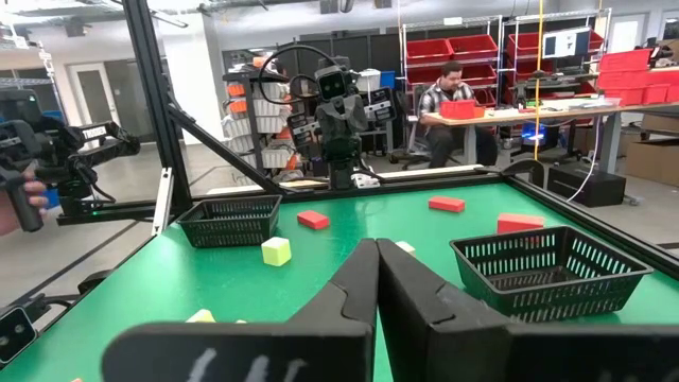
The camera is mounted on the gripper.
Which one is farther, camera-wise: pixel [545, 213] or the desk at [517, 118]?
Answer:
the desk at [517, 118]
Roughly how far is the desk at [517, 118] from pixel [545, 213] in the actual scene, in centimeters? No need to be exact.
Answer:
about 199 cm
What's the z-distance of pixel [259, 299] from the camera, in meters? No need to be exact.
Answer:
about 0.41 m
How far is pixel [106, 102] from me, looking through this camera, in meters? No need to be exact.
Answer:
about 4.08 m
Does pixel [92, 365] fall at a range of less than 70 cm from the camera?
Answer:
yes
